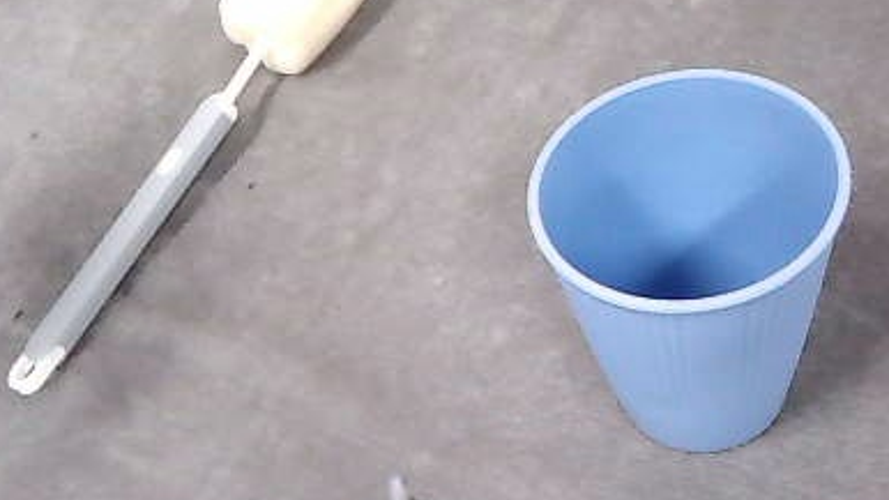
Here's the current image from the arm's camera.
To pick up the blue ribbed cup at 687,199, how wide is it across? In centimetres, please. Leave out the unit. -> 8
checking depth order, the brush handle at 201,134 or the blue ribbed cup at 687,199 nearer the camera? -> blue ribbed cup
